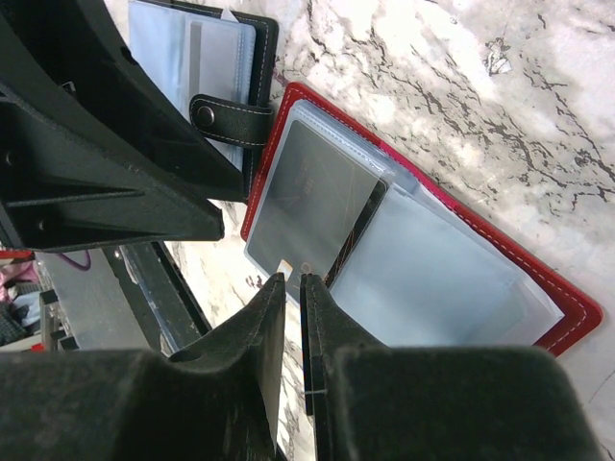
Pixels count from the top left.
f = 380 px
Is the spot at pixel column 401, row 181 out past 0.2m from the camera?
No.
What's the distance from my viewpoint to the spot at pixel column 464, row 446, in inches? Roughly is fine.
Around 1in.
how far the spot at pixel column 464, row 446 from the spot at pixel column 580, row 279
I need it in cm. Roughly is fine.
Approximately 12cm.
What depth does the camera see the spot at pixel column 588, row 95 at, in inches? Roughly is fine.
Close to 4in.
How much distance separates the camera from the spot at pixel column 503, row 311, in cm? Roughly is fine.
Around 13cm.
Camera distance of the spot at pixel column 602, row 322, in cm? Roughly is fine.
It's 12cm away.
